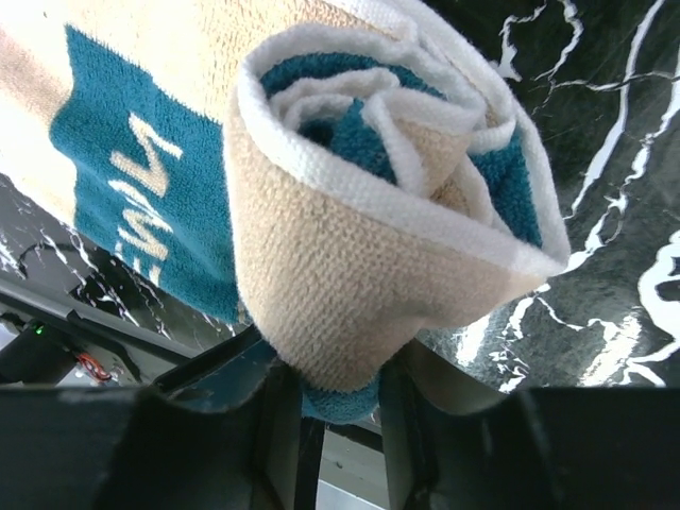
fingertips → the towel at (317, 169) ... 84 mm
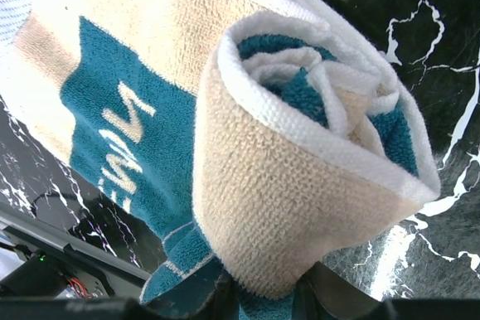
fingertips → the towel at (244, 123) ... 83 mm
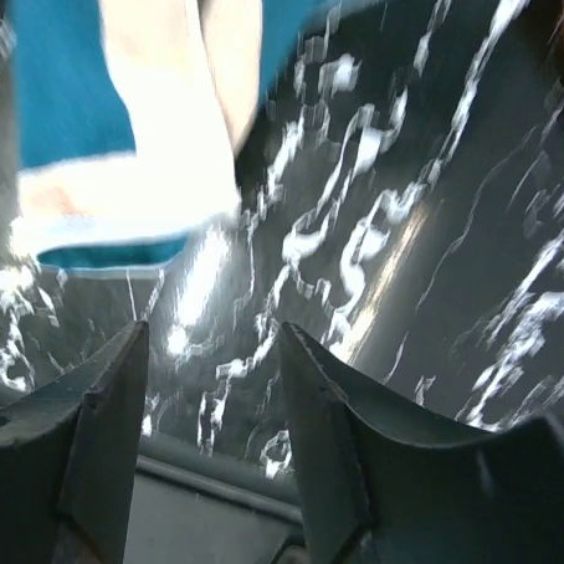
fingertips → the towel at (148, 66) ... 163 mm
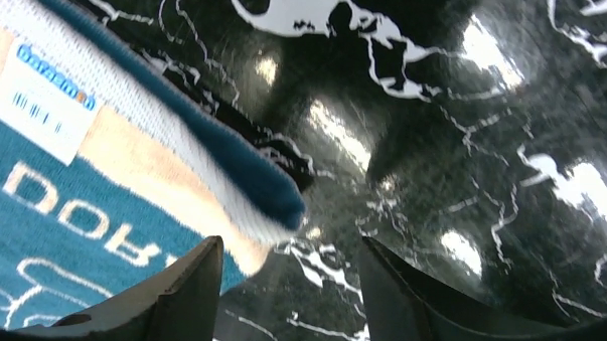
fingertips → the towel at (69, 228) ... 121 mm
